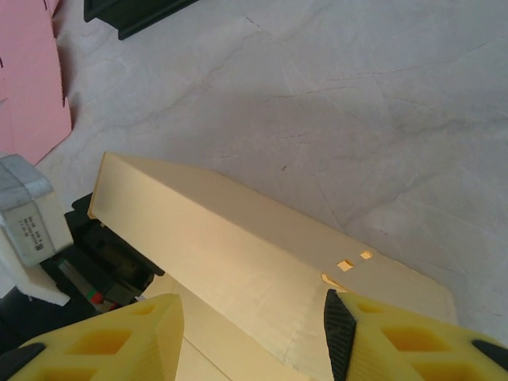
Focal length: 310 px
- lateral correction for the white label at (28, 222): left by 10cm
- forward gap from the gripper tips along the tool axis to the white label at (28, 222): 5cm
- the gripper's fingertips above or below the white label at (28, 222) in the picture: below
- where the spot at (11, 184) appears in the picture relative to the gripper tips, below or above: above
